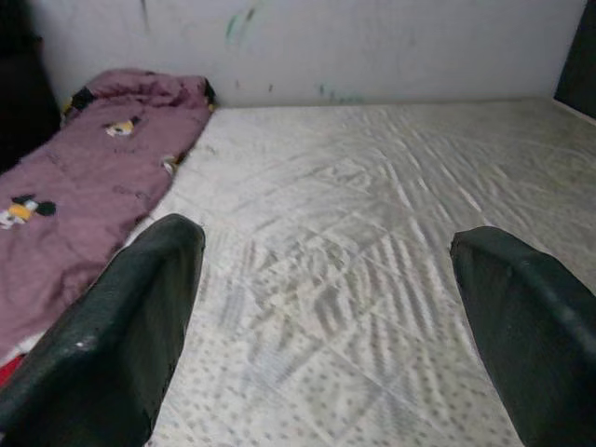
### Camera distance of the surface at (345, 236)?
roughly 741mm

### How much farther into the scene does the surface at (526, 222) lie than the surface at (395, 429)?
roughly 330mm

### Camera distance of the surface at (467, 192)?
roughly 867mm

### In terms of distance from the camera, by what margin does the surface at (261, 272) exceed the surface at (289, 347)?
roughly 130mm

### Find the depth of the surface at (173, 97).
roughly 1288mm

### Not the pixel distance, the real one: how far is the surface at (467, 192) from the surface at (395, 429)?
roughly 594mm

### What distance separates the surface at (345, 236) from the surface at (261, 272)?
roughly 183mm

